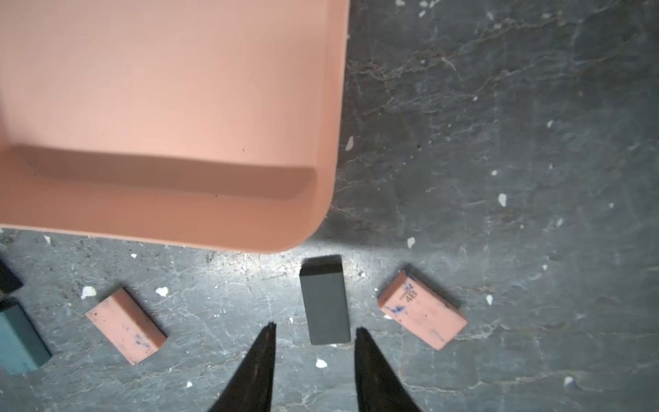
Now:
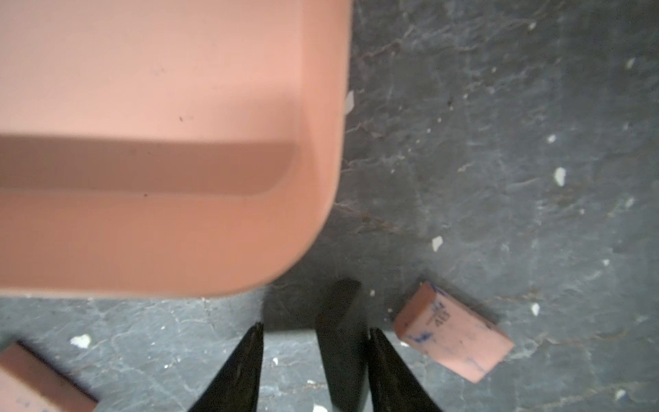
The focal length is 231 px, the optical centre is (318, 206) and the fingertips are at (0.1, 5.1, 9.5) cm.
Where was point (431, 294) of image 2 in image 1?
[404, 278]
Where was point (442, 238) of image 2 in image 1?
[415, 238]
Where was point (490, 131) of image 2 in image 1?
[448, 166]
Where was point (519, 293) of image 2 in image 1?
[476, 286]
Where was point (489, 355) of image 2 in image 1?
[448, 328]
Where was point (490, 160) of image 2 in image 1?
[449, 185]
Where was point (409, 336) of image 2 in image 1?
[387, 307]
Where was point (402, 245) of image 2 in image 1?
[385, 241]
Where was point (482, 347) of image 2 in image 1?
[442, 321]
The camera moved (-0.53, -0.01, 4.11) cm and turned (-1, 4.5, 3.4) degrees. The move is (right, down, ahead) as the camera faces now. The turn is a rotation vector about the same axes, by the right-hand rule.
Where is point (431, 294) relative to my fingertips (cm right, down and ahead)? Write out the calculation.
In image 1: (404, 278)
Lens distortion: small
Corrected for the turn = (404, 278) rotated by (1, -4.5, -3.4) degrees = (387, 267)
Parallax in x = 387 - 431 = -44 px
Pixels from centre = 387 - 318 = 69 px
Depth = (focal length × move right - pixels from centre × move ahead) / parallax = (231 × (-0.53) - 69 × 4.11) / (-44) = (-122.43 - 283.59) / (-44) = -406.02 / (-44) = 9.2 cm
Right of the camera ≈ 4.6 cm
Down from the camera ≈ 3.3 cm
Offset = (right, down, depth) - fingertips = (4.6, 3.3, 9.2) - (0.1, 5.1, 9.5) = (4.5, -1.8, -0.3) cm
Would the fingertips close on that exact spot? maybe
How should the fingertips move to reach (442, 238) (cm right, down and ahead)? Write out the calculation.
In image 1: (415, 238)
Lens distortion: small
Corrected for the turn = (415, 238) rotated by (1, -4.5, -3.4) degrees = (396, 228)
Parallax in x = 396 - 442 = -46 px
Pixels from centre = 396 - 318 = 78 px
Depth = (focal length × move right - pixels from centre × move ahead) / parallax = (231 × (-0.53) - 78 × 4.11) / (-46) = (-122.43 - 320.58) / (-46) = -443.01 / (-46) = 9.6 cm
Right of the camera = (x - centre x) × depth / focal length = (442 - 318) × 9.6 / 231 = 5.2 cm
Down from the camera = (y - centre y) × depth / focal length = (238 - 206) × 9.6 / 231 = 1.3 cm
Offset = (right, down, depth) - fingertips = (5.2, 1.3, 9.6) - (0.1, 5.1, 9.5) = (5.1, -3.8, 0.1) cm
Would the fingertips close on that exact spot? no
